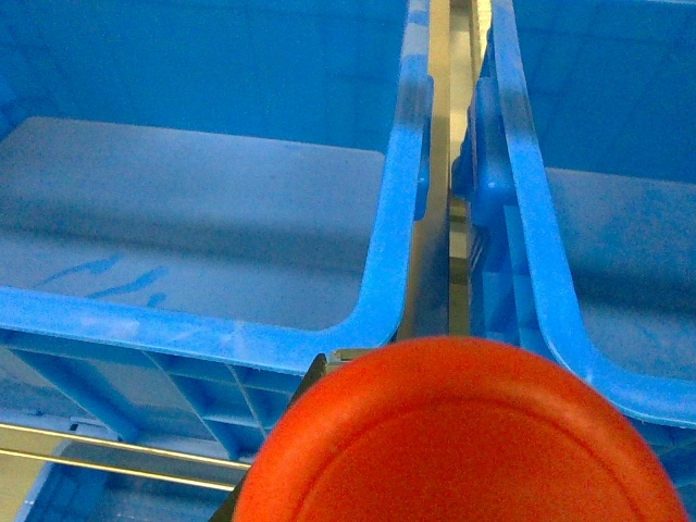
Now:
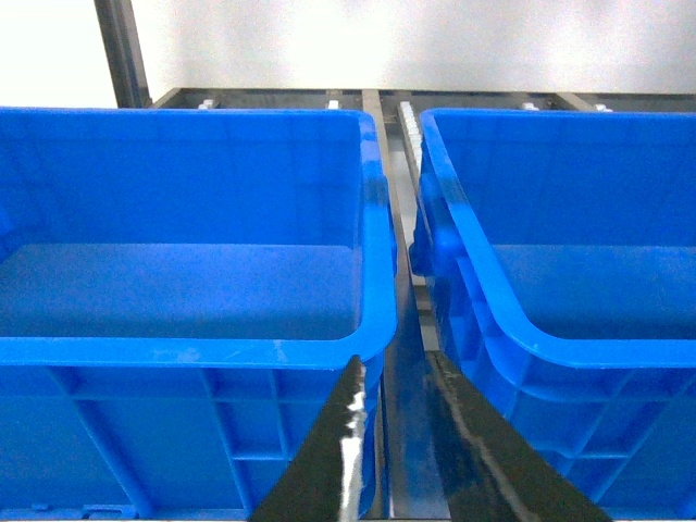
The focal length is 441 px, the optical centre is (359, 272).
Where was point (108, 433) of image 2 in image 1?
[63, 378]
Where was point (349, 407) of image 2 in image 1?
on the gripper
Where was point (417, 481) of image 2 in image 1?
hidden
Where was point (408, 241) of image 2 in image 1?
[453, 154]
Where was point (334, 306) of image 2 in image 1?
[356, 224]
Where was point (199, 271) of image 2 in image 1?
[212, 167]
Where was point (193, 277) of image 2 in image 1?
[205, 174]
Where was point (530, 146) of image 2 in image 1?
[633, 44]
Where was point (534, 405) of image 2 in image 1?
hidden
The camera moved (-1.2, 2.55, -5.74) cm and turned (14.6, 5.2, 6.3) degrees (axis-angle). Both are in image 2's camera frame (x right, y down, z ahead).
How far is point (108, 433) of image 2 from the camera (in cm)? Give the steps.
Match in image 1: (63, 378)
Lens distortion: small
With the camera's turn undone = (63, 378) rotated by (-14.6, -5.2, -6.3) degrees = (-17, 564)
Parallax in y = 564 - 433 = 131 px
Pixels from centre = 564 - 272 = 292 px
Depth = (focal length * move down - pixels from centre * move ahead) / parallax = (441 * 2.55 - 292 * (-5.74)) / 131 = (1124.55 - (-1676.08)) / 131 = 2800.63 / 131 = 21.4 cm
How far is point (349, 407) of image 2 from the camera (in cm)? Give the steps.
Match in image 1: it moves with the camera, so can't triangulate
Depth by eye ~ 8.1 cm
